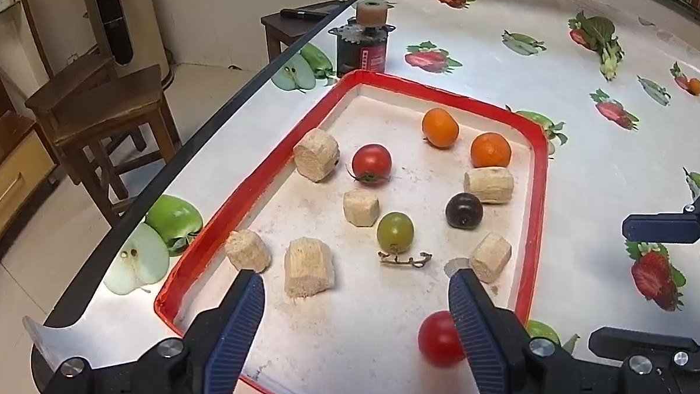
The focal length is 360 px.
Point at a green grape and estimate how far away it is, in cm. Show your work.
Position in the image: (395, 231)
Endpoints: (395, 212), (395, 253)
Size in pixels = 253 - 212 = 41 px
True size ~ 2.8 cm
Depth = focal length * true size / size in pixels = 360 * 2.8 / 41 = 24.6 cm
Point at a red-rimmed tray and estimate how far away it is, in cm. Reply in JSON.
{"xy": [336, 355], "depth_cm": 19.6}
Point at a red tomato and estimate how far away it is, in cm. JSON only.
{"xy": [440, 344], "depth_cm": 17.6}
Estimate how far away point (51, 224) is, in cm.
110.7
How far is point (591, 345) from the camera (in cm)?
13.0
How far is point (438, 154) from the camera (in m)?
0.32
